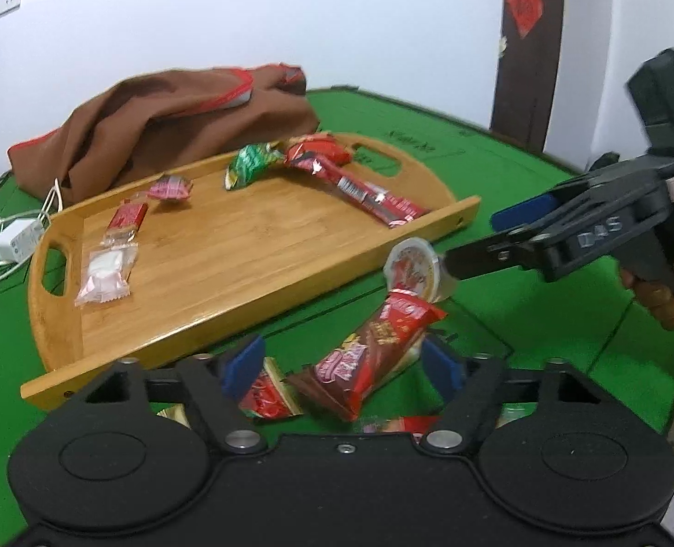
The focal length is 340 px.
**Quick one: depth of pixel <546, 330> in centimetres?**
The scene depth at pixel <546, 330> is 20.5 cm.

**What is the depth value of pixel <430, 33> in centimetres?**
The distance between the lens and pixel <430, 33> is 94.5 cm.

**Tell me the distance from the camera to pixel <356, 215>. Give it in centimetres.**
Measured from the camera, pixel <356, 215> is 30.2 cm away.

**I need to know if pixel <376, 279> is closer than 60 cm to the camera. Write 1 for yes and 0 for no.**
1

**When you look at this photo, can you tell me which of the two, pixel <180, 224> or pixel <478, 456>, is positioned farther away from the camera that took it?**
Of pixel <180, 224> and pixel <478, 456>, the camera is farther from pixel <180, 224>.

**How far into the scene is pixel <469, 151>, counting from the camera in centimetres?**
From the lens, pixel <469, 151> is about 48.7 cm away.

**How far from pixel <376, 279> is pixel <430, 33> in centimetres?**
The straight-line distance between pixel <430, 33> and pixel <376, 279> is 112.0 cm.

